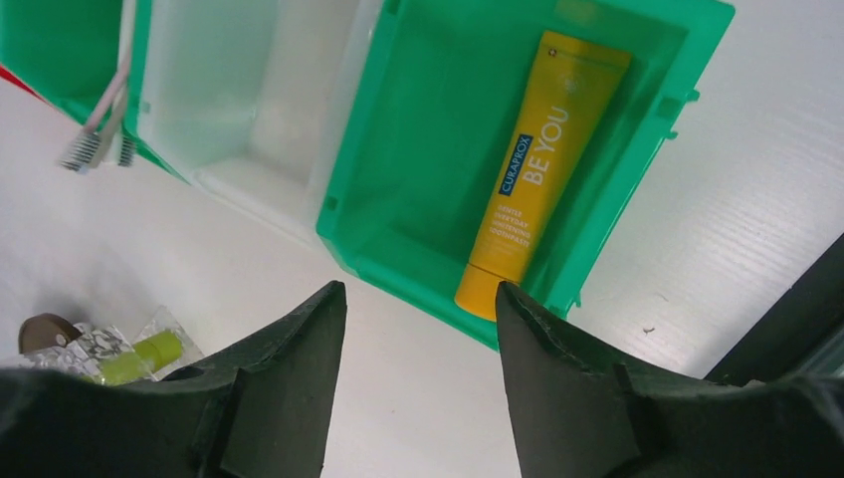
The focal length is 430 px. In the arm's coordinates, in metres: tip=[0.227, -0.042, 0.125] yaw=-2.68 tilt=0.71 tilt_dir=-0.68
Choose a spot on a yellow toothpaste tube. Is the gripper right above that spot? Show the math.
Yellow toothpaste tube: pixel (578, 70)
Going straight down, the gripper lands at: (472, 236)
Offset right in the image ~ 0.044 m
Offset up in the image ~ 0.082 m
Image right, in the arm's axes = (cos(yaw), sin(yaw)) = (cos(-2.68), sin(-2.68)) = (-0.895, -0.445)
Image up, in the arm's axes = (-sin(yaw), cos(yaw)) = (0.445, -0.895)
Move = offset right * image right + offset up * image up = 0.044 * (-0.895, -0.445) + 0.082 * (0.445, -0.895) = (-0.003, -0.093) m
Goal = tip + move = (0.227, -0.042) + (-0.003, -0.093) = (0.224, -0.135) m
Distance to move = sqrt((-0.003)**2 + (-0.093)**2) = 0.093 m
Lined up (within 0.02 m)? 0.093 >= 0.02, so no
